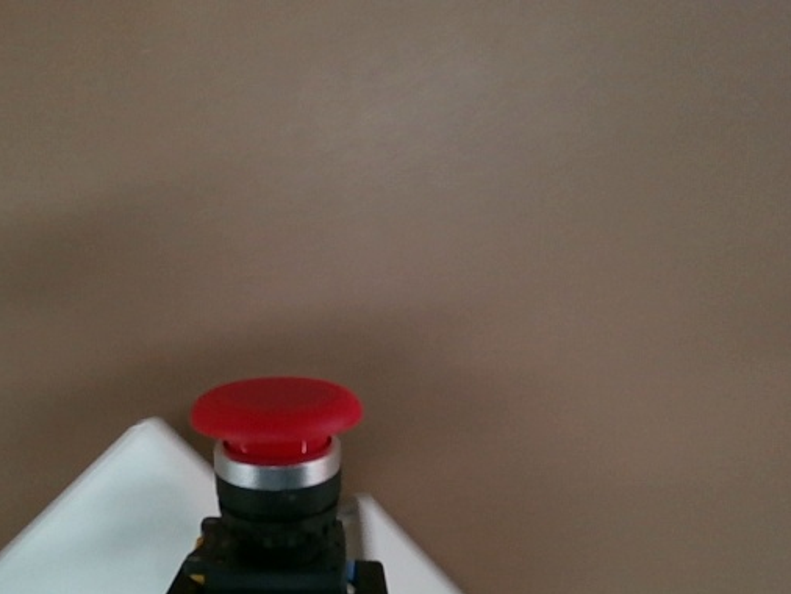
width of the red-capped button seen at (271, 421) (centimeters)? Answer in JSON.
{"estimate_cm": 3.8}
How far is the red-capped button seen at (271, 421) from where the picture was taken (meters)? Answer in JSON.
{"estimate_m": 0.131}
